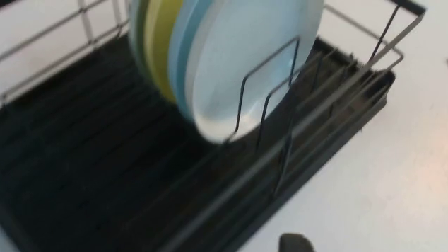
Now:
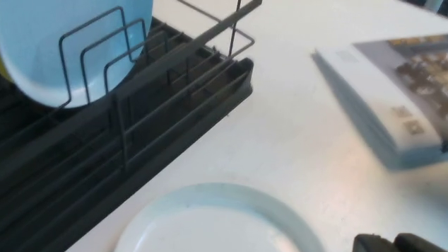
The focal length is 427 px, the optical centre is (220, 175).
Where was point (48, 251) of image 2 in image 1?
out of view
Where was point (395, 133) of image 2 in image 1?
out of view
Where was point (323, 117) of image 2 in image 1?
out of view
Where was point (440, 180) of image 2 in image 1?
out of view
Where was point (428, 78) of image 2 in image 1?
out of view
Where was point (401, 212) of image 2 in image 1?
out of view
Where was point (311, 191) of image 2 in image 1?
out of view
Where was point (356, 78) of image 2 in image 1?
out of view
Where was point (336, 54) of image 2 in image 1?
out of view
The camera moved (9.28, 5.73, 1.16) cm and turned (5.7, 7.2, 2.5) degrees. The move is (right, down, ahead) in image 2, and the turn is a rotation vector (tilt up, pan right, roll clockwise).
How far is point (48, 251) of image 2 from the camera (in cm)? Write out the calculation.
Match in image 1: out of view, so can't triangulate
Depth ≈ 36.7 cm
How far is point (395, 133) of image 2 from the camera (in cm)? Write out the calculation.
Match in image 1: out of view, so can't triangulate
Depth ≈ 45.8 cm
